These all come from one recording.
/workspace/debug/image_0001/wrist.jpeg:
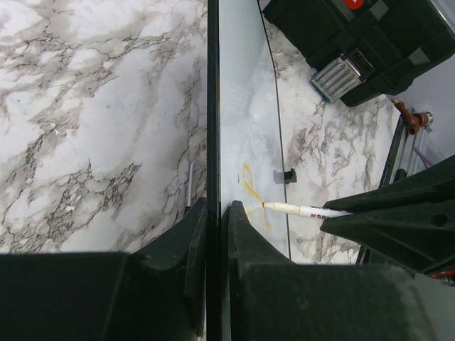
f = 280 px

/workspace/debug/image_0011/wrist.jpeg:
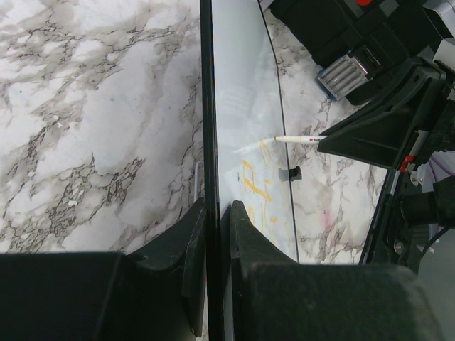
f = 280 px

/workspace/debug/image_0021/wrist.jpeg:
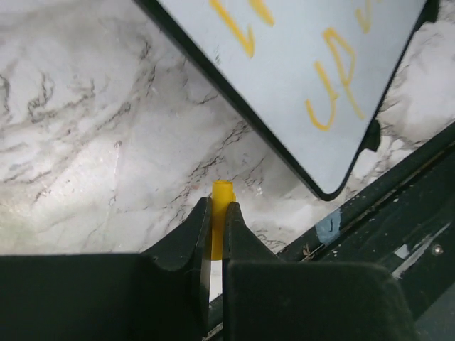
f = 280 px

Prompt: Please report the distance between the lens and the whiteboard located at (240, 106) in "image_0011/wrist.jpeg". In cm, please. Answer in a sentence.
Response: The scene depth at the whiteboard located at (240, 106) in "image_0011/wrist.jpeg" is 18.7 cm.

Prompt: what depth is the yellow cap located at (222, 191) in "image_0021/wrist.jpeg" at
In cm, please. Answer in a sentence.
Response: Measured from the camera, the yellow cap located at (222, 191) in "image_0021/wrist.jpeg" is 14.3 cm away.

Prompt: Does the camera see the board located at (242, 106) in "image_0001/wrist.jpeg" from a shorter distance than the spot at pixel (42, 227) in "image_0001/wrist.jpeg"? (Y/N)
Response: Y

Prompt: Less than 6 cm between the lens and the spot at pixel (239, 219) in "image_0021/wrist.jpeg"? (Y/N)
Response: N

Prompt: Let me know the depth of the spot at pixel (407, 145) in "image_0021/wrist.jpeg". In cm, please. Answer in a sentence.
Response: Looking through the camera, the spot at pixel (407, 145) in "image_0021/wrist.jpeg" is about 29.1 cm away.

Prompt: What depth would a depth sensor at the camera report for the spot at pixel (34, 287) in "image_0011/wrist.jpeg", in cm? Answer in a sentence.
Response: Seen from the camera, the spot at pixel (34, 287) in "image_0011/wrist.jpeg" lies at a depth of 3.2 cm.

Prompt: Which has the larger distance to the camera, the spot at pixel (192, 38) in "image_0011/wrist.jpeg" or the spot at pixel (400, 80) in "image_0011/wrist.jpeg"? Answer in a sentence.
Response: Between the spot at pixel (192, 38) in "image_0011/wrist.jpeg" and the spot at pixel (400, 80) in "image_0011/wrist.jpeg", the more distant from the lens is the spot at pixel (192, 38) in "image_0011/wrist.jpeg".

